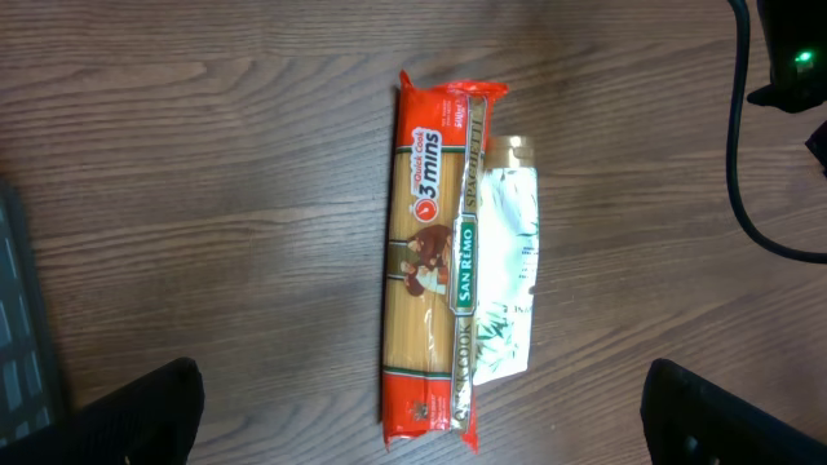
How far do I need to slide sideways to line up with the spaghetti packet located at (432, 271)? 0.5 in to the right.
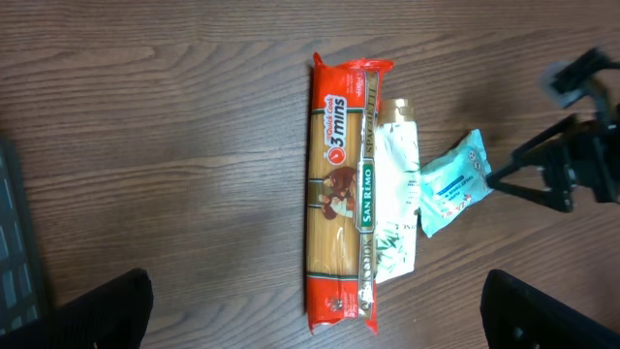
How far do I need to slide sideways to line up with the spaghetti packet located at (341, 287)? 1.3 in to the right.
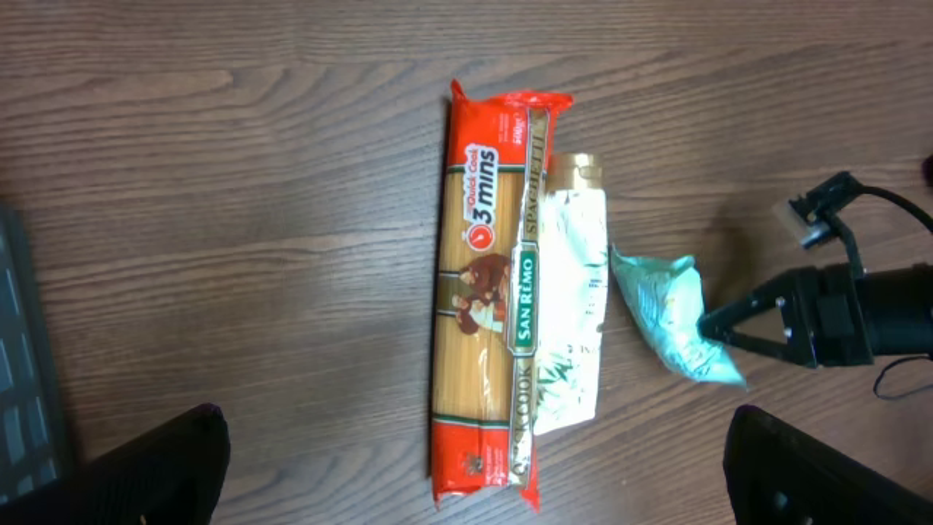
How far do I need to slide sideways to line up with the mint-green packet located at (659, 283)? 5.8 in to the right.
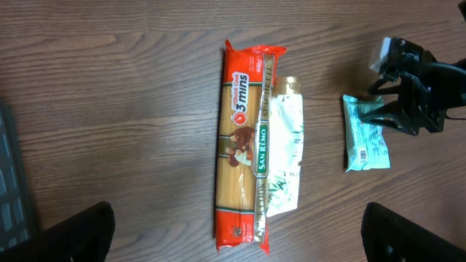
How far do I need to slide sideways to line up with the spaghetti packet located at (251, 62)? 1.0 in to the right.
